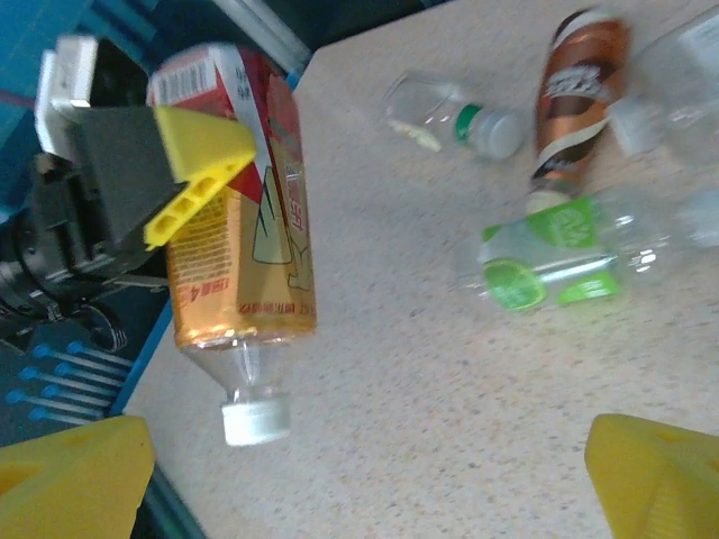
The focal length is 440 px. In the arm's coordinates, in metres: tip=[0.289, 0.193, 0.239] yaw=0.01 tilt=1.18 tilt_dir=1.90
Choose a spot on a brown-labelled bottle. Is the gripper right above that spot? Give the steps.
Brown-labelled bottle: at (579, 79)
Where the gripper would land: (619, 523)
Error right in the image ≈ 0.075 m, ignoring height (the point only appears left of the landing spot because of the viewpoint)
Error up in the image ≈ 0.272 m
Image right, in the arm's axes = (cos(yaw), sin(yaw)) = (cos(0.01), sin(0.01)) = (1.000, 0.010)
Image up, in the arm's axes = (-sin(yaw), cos(yaw)) = (-0.010, 1.000)
Move = error right × image right + error up × image up = 0.075 × (1.000, 0.010) + 0.272 × (-0.010, 1.000) = (0.072, 0.273) m
Goal = tip + move = (0.289, 0.193) + (0.072, 0.273) = (0.361, 0.466) m
Distance to move = √(0.072² + 0.273²) = 0.282 m
Lined up (within 0.02 m)? 0.282 ≥ 0.02, so no
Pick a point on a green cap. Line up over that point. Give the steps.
Green cap: at (463, 124)
Where the gripper would land: (619, 523)
Error right in the image ≈ -0.018 m
Error up in the image ≈ 0.307 m
Image right, in the arm's axes = (cos(yaw), sin(yaw)) = (cos(0.01), sin(0.01)) = (1.000, 0.010)
Image up, in the arm's axes = (-sin(yaw), cos(yaw)) = (-0.010, 1.000)
Move = error right × image right + error up × image up = -0.018 × (1.000, 0.010) + 0.307 × (-0.010, 1.000) = (-0.021, 0.307) m
Goal = tip + move = (0.289, 0.193) + (-0.021, 0.307) = (0.268, 0.500) m
Distance to move = √((-0.021)² + 0.307²) = 0.308 m
Lined up before moving (within 0.02 m)? 0.308 ≥ 0.02, so no
